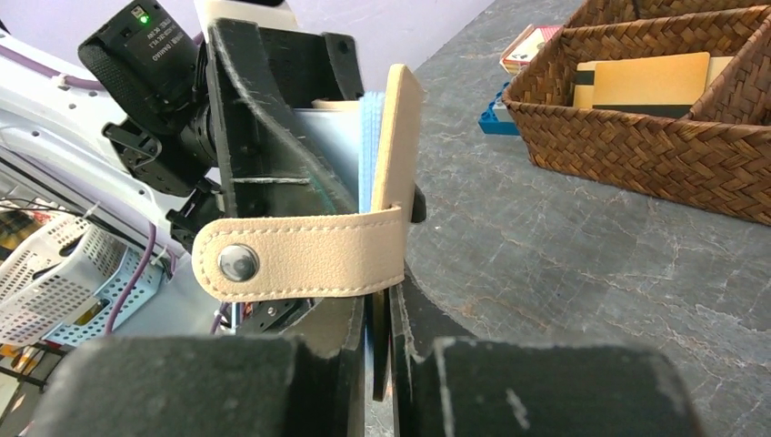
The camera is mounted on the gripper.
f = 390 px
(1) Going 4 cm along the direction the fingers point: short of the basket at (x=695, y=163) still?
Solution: Yes
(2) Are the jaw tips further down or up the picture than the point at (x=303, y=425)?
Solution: In the picture, the jaw tips appear further up.
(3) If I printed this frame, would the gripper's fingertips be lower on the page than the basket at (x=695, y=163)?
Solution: Yes.
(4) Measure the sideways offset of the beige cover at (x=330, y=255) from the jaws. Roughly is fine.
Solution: I'd say 1 cm to the left.
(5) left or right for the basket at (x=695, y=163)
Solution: Right.
